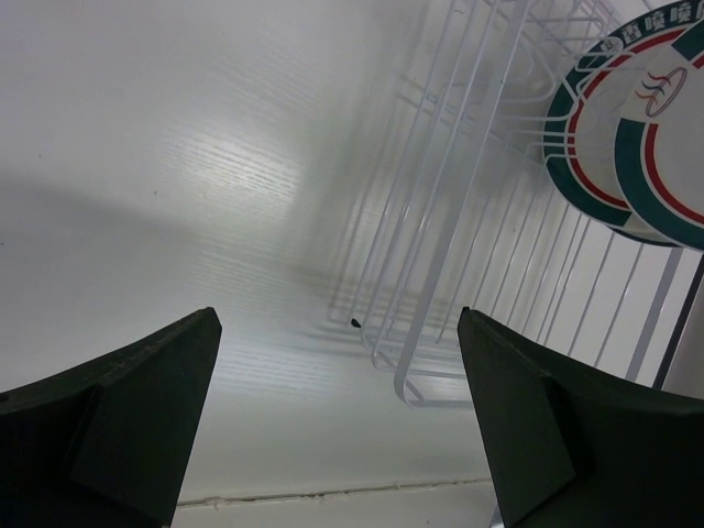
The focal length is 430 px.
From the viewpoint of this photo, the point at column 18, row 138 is 22.9 cm away.
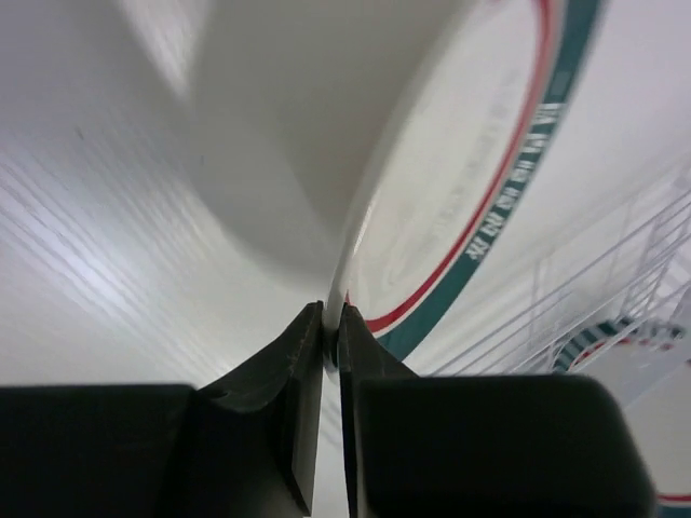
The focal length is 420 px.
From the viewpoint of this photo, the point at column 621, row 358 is 48.7 cm away.
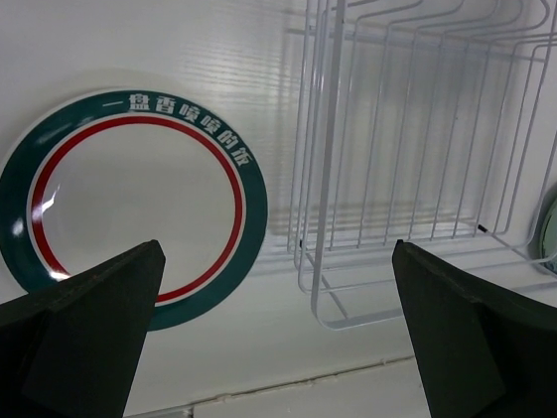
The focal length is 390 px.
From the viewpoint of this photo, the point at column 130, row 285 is 12.1 cm away.
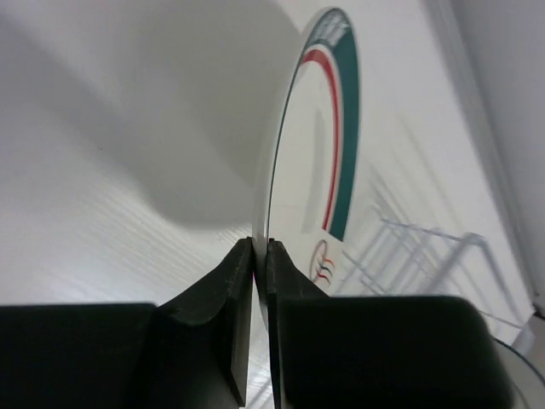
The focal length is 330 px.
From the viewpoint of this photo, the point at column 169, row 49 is 22.6 cm away.
